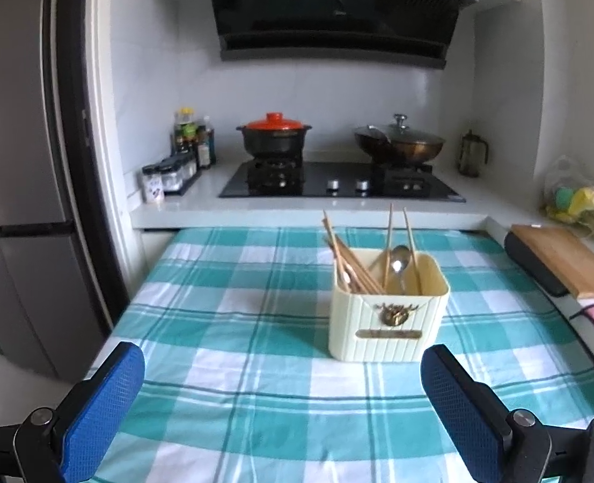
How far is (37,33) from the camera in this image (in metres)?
0.547

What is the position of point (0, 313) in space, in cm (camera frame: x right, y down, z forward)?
(-128.1, 30.4, 98.3)

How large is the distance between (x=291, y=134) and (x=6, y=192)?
969 mm

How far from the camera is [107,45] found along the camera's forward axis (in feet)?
2.065

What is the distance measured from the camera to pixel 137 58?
817 millimetres

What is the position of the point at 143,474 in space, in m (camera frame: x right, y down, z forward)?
(-0.176, 0.270, 0.284)

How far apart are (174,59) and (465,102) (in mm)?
1233

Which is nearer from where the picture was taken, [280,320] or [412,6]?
[280,320]

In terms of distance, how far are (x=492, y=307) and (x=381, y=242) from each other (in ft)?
1.063

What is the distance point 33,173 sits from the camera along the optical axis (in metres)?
0.732

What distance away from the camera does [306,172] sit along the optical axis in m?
1.175

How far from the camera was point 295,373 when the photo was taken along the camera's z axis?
44.8 centimetres

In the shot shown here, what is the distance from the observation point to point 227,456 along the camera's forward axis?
0.322m

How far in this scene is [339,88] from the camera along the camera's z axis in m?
1.240

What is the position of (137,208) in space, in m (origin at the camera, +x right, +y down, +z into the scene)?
(-0.459, -0.098, 0.876)

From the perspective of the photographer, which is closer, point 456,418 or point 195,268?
point 456,418

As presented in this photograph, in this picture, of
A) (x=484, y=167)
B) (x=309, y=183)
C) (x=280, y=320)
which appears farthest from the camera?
(x=484, y=167)

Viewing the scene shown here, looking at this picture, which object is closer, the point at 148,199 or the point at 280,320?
the point at 280,320

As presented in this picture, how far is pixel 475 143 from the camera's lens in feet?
3.877

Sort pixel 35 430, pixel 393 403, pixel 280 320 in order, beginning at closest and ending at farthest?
pixel 35 430, pixel 393 403, pixel 280 320

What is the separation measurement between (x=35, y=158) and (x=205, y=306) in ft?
2.278

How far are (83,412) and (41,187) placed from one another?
3.257 ft

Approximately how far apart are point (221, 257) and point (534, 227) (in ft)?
2.680
